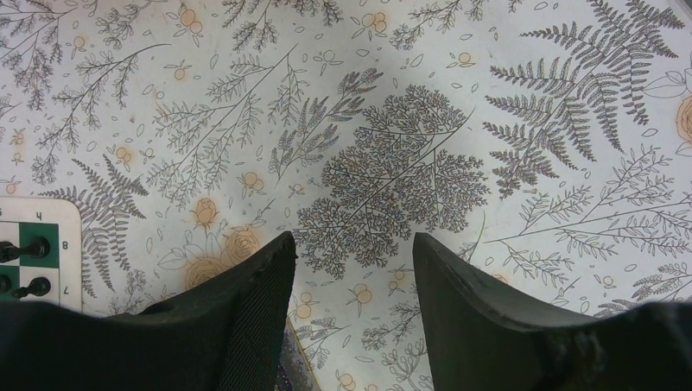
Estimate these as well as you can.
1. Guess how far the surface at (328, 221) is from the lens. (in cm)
28 centimeters.
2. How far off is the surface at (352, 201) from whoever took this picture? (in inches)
11 inches.
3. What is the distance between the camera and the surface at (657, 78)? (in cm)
23 centimeters.
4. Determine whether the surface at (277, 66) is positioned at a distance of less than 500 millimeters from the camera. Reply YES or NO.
YES.
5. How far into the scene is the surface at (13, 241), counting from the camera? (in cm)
32 centimeters.
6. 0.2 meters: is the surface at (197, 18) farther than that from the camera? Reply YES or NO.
YES.
